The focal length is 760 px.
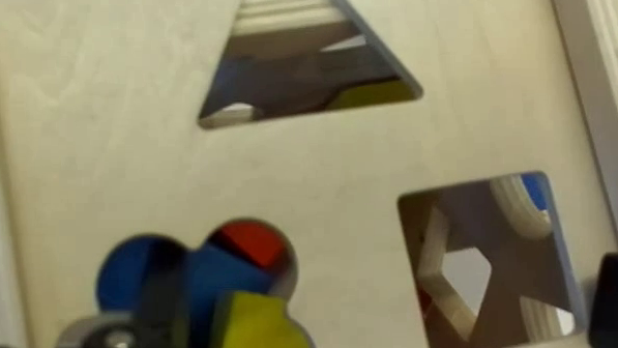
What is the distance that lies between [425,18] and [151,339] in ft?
0.295

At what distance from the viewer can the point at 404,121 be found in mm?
158

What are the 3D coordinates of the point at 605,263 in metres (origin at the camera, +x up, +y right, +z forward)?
(-0.019, 0.061, 0.164)

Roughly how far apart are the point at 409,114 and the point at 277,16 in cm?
3.4

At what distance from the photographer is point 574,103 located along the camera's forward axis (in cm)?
16.9

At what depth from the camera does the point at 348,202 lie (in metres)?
0.152

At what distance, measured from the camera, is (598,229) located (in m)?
0.166

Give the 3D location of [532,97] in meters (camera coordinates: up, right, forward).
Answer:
(0.016, 0.047, 0.166)

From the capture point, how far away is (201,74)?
0.485 ft

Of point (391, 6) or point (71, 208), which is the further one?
point (391, 6)

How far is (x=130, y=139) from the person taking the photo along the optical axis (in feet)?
0.468

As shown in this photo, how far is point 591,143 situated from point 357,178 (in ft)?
0.175

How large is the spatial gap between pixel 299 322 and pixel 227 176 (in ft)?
0.103

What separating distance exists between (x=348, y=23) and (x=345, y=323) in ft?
0.206

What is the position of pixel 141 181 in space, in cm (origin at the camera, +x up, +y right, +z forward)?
(-0.1, -3.2, 14.2)

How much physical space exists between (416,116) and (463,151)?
0.012m

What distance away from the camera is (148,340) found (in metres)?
0.113

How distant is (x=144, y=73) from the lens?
145 millimetres

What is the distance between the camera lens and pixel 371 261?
0.152 meters
